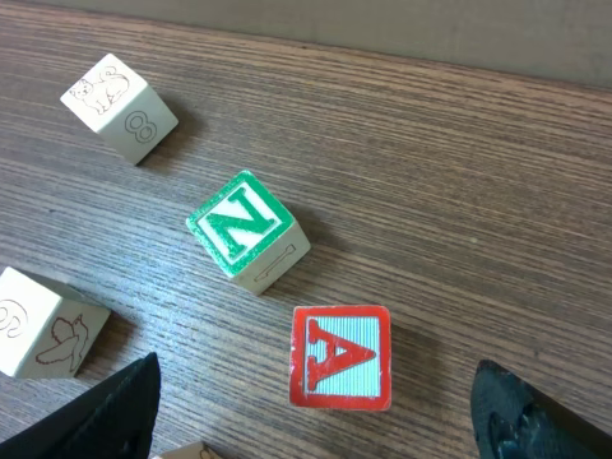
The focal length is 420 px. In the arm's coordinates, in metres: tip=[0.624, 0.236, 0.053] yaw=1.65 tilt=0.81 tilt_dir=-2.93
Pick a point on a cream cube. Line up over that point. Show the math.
Cream cube: at (33, 324)
Spot straight below the gripper: (328, 382)
Offset right in the picture ~ -0.104 m
Offset up in the picture ~ 0.018 m
Picture right, in the arm's axes = (cos(yaw), sin(yaw)) = (cos(1.65), sin(1.65)) = (-0.079, 0.997)
Picture up, in the arm's axes = (-sin(yaw), cos(yaw)) = (-0.997, -0.079)
Move = offset right * picture right + offset up * picture up = -0.104 * (-0.079, 0.997) + 0.018 * (-0.997, -0.079) = (-0.010, -0.105) m
Target = tip + move = (0.624, 0.236) + (-0.010, -0.105) = (0.614, 0.131) m
Distance to move = sqrt((-0.010)**2 + (-0.105)**2) = 0.105 m
Lined up already (within 0.02 m)? 0.105 >= 0.02, so no
